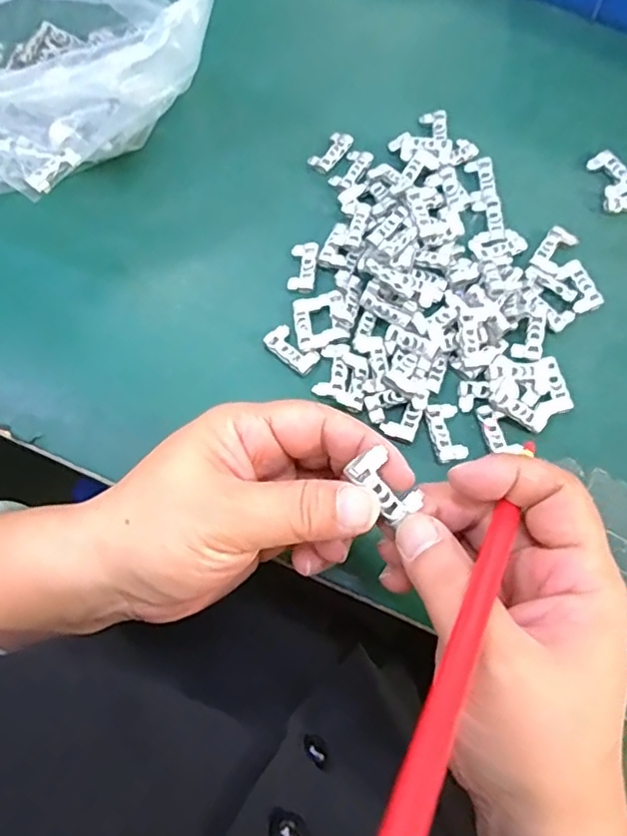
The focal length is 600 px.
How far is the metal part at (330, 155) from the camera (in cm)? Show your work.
Edge pixels: (349, 134), (315, 170)
True size ≈ 3.1 cm
Size in pixels = √((349 - 315)² + (170 - 134)²) = 50 px
Distance = focal length × true size / size in pixels = 600 × 3.1 / 50 = 37.2 cm
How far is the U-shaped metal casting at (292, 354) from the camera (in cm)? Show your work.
Edge pixels: (269, 331), (312, 369)
True size ≈ 3.1 cm
Size in pixels = √((312 - 269)² + (369 - 331)²) = 57 px
Distance = focal length × true size / size in pixels = 600 × 3.1 / 57 = 32.6 cm
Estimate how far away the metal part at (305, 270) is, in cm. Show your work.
Edge pixels: (305, 243), (299, 292)
True size ≈ 2.9 cm
Size in pixels = √((305 - 299)² + (292 - 243)²) = 49 px
Distance = focal length × true size / size in pixels = 600 × 2.9 / 49 = 35.5 cm
